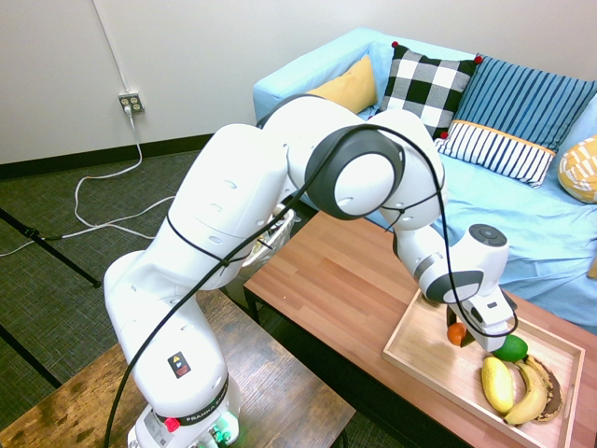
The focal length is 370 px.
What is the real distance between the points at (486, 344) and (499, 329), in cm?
5.0
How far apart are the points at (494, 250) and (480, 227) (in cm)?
5.2
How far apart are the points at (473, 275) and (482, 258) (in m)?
0.04
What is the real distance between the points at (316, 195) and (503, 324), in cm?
55.9
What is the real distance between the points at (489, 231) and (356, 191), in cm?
42.1
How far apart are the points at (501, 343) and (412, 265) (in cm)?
24.2
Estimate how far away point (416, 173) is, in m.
0.47
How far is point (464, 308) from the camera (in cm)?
80.8
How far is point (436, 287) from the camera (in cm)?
66.7
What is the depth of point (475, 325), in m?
0.78
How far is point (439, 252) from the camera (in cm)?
69.3
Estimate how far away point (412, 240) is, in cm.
73.5
